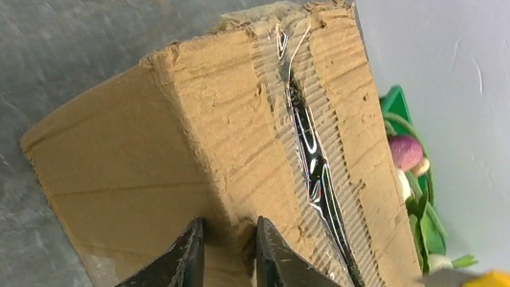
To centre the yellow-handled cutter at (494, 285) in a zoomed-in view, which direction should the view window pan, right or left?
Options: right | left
right
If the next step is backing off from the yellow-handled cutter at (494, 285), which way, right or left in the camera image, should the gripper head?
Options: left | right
left
